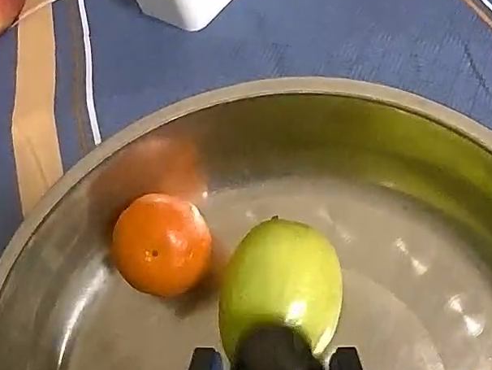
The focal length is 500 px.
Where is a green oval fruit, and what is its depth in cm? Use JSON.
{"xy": [283, 272], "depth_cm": 14.7}
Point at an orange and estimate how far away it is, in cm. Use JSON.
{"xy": [161, 243], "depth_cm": 16.8}
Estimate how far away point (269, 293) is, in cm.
14.6
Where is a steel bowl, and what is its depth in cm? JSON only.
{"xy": [482, 287], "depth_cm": 16.7}
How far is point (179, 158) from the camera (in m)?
0.189
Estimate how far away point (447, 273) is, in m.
0.172
